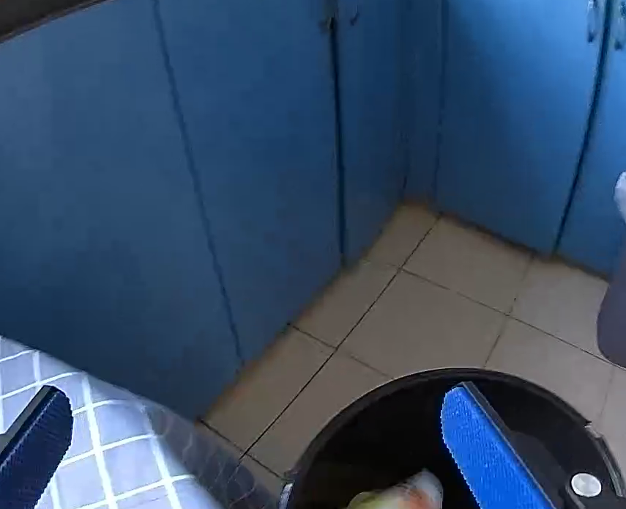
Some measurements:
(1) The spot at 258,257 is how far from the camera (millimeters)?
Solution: about 785mm
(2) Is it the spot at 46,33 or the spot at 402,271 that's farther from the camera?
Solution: the spot at 402,271
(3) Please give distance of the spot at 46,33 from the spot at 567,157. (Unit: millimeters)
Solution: about 1031mm
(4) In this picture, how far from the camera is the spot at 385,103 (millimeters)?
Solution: about 980mm
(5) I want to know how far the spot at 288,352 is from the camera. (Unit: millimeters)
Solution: about 952mm
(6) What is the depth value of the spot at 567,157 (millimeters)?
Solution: about 927mm
